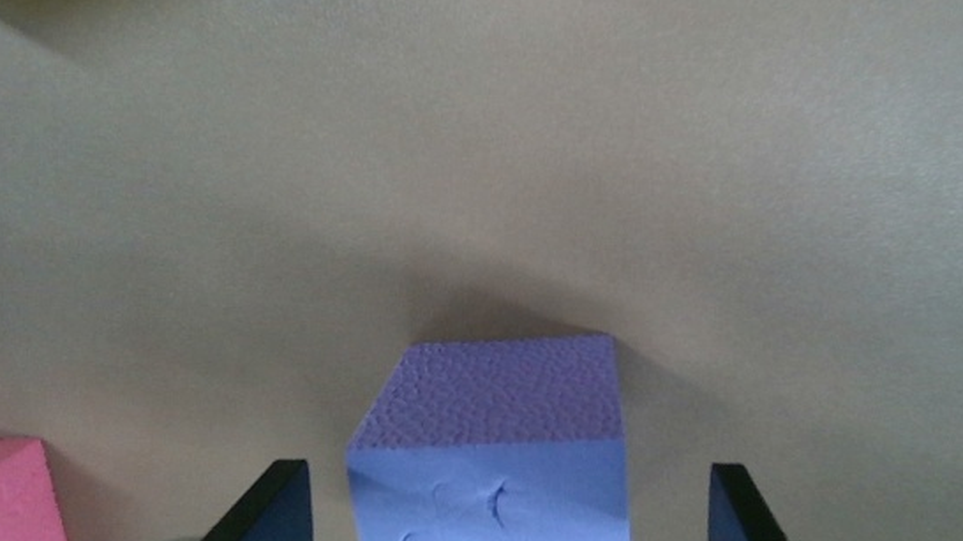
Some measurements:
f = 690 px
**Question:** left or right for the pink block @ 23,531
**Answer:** Left

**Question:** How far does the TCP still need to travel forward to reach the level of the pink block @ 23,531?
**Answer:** About 4.0 cm

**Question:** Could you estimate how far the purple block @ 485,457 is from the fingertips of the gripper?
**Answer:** About 2.7 cm

